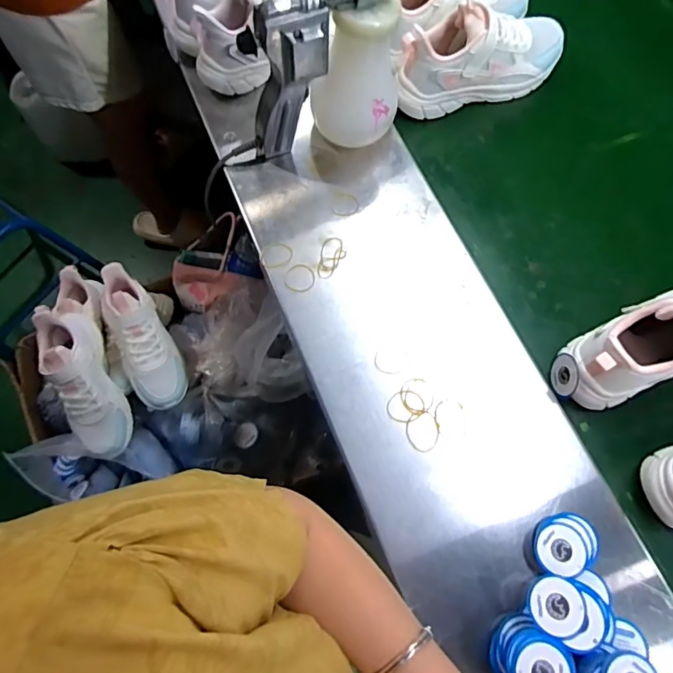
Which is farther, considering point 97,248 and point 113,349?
point 97,248

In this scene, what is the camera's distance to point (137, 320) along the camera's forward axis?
81.6cm

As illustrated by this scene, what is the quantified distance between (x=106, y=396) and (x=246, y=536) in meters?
0.608

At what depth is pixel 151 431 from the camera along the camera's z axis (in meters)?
0.889

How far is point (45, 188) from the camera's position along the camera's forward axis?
143.1 centimetres

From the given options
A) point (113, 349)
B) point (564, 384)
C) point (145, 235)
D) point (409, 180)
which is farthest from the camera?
point (145, 235)

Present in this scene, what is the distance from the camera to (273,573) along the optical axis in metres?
0.290

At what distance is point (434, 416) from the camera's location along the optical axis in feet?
1.712

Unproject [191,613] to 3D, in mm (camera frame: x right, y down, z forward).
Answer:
(-62, 119, 213)

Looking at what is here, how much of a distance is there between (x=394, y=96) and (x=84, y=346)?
1.939 ft

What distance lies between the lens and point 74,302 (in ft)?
2.872

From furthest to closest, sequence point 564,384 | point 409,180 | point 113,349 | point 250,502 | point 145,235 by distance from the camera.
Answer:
point 145,235 → point 113,349 → point 409,180 → point 564,384 → point 250,502

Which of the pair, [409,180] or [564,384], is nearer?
[564,384]

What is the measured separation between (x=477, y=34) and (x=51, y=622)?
28.41 inches

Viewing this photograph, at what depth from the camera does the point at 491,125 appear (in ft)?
2.354

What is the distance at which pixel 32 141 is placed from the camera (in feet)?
4.654

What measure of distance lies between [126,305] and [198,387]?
0.187 m

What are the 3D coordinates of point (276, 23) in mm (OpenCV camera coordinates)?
(-59, -310, 490)

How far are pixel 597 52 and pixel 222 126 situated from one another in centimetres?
62.4

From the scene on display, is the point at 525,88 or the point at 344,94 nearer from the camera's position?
the point at 344,94

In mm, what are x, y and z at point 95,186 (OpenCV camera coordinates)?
(-736, -459, 1515)

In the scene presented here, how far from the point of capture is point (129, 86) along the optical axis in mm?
1074

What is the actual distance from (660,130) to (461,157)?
11.37 inches
